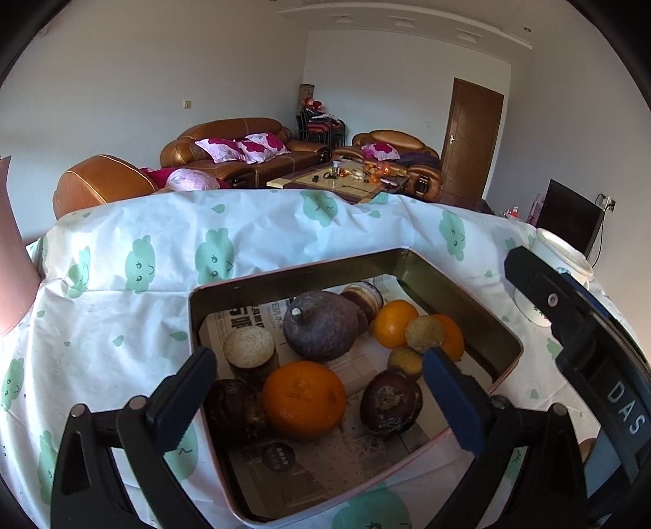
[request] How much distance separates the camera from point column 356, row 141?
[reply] About 137.3 in from the camera.
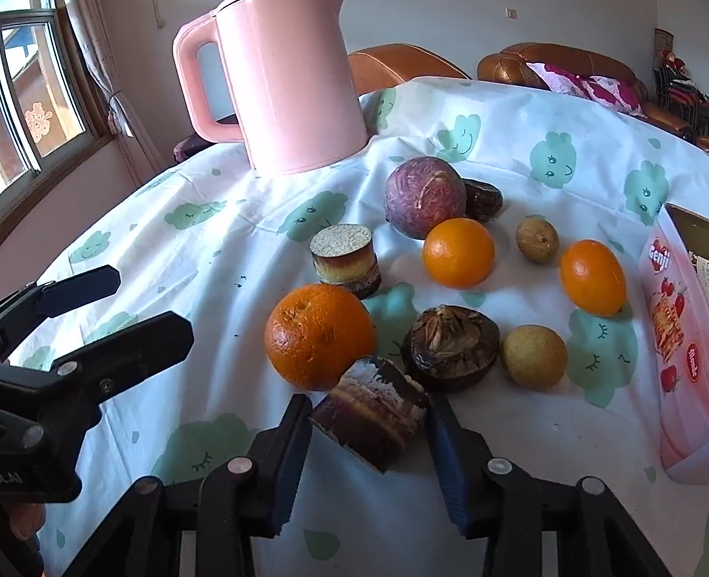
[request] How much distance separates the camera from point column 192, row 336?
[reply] About 4.2 in from the camera.
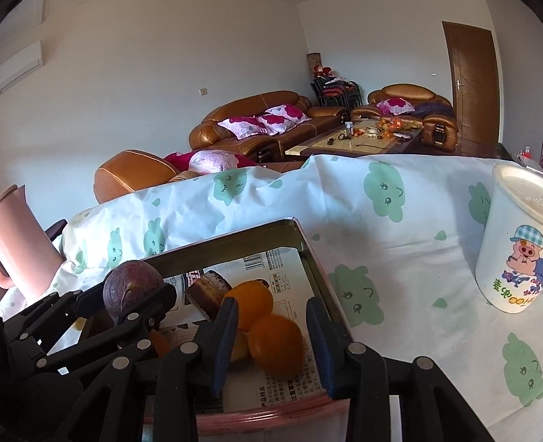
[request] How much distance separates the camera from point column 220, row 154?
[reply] About 54.6 in from the camera.
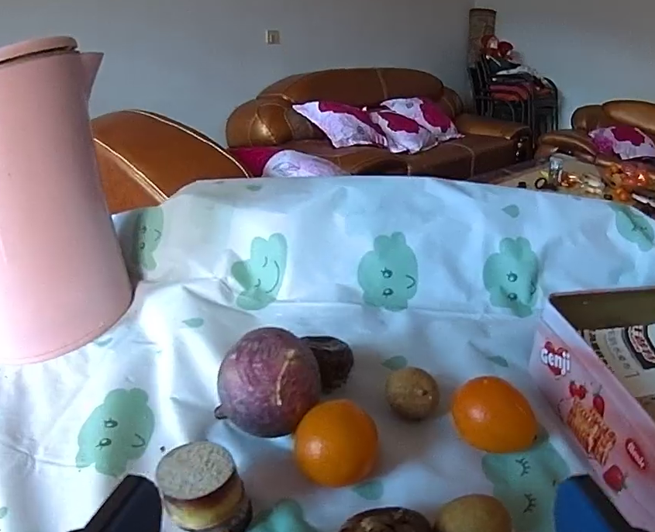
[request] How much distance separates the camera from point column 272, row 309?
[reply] About 13.1 in from the camera.
